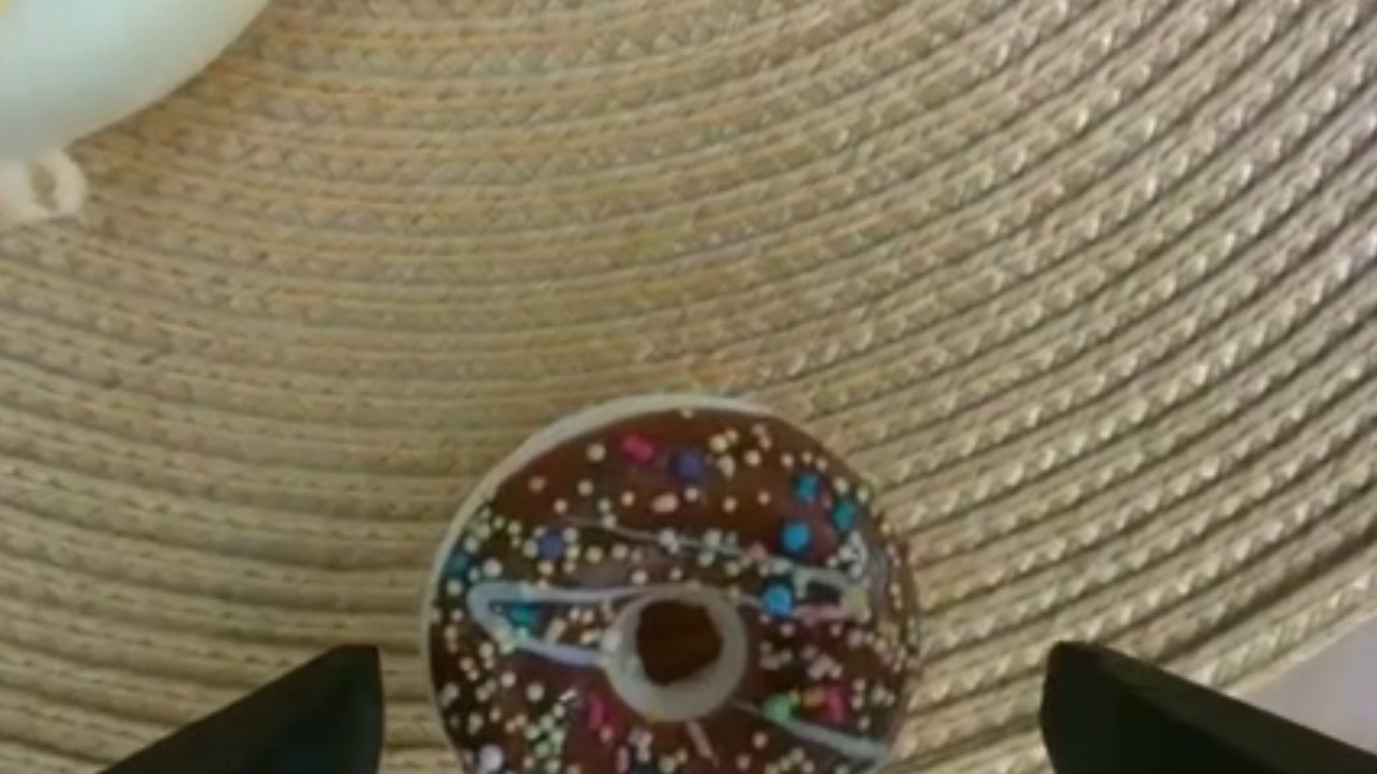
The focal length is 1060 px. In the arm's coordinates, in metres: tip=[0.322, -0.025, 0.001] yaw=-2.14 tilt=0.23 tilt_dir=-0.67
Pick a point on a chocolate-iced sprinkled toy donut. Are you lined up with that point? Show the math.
Chocolate-iced sprinkled toy donut: at (669, 591)
Where the gripper would land: (743, 702)
Offset right in the image ~ -0.009 m
Offset up in the image ~ 0.013 m
Image right, in the arm's axes = (cos(yaw), sin(yaw)) = (cos(-2.14), sin(-2.14)) = (-0.539, -0.842)
Image up, in the arm's axes = (-sin(yaw), cos(yaw)) = (0.842, -0.539)
Move = offset right * image right + offset up * image up = -0.009 * (-0.539, -0.842) + 0.013 * (0.842, -0.539) = (0.016, 0.001) m
Target = tip + move = (0.322, -0.025) + (0.016, 0.001) = (0.338, -0.024) m
Distance to move = sqrt(0.016**2 + 0.001**2) = 0.016 m
Lined up (within 0.02 m)? 0.016 < 0.02, so yes
